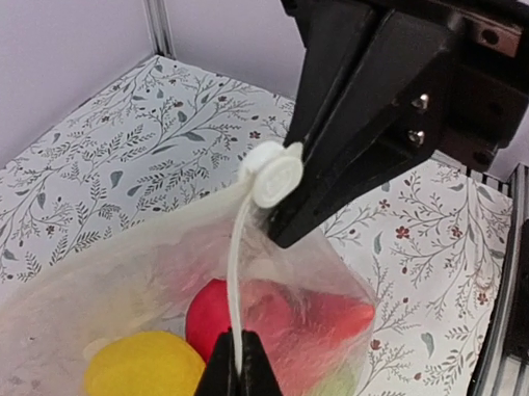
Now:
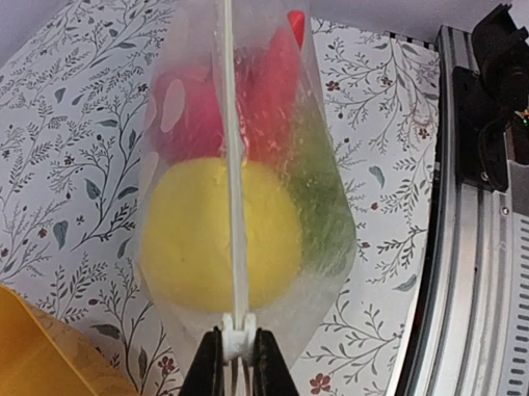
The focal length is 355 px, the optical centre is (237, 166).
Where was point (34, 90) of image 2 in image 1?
[90, 164]
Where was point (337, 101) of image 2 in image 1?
[404, 252]
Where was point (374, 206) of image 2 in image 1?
[417, 376]
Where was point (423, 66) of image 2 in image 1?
[495, 215]
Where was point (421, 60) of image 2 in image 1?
[494, 208]
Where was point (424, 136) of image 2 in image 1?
[482, 302]
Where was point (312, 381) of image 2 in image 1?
out of view
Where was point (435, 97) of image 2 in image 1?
[502, 255]
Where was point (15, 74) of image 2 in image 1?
[72, 136]
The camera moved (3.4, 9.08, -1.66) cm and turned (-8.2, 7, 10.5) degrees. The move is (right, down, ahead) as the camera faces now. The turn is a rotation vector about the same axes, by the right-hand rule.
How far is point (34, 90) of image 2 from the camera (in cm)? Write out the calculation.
Same point in image 1: (90, 164)
Lens distortion: too large to triangulate
Estimated depth ≈ 48.1 cm
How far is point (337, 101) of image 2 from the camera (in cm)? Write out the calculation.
Same point in image 1: (404, 252)
Lens distortion: too large to triangulate
Estimated depth ≈ 41.7 cm
